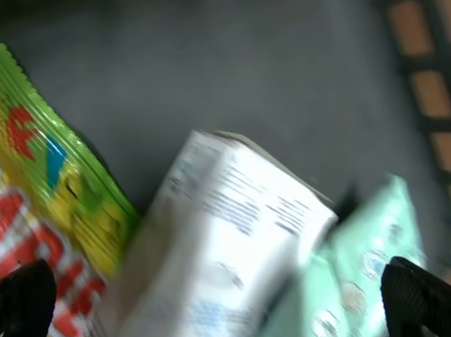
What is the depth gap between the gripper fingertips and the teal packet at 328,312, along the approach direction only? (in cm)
3.0 cm
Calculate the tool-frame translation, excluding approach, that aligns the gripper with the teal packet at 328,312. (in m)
right 0.047 m / down 0.051 m
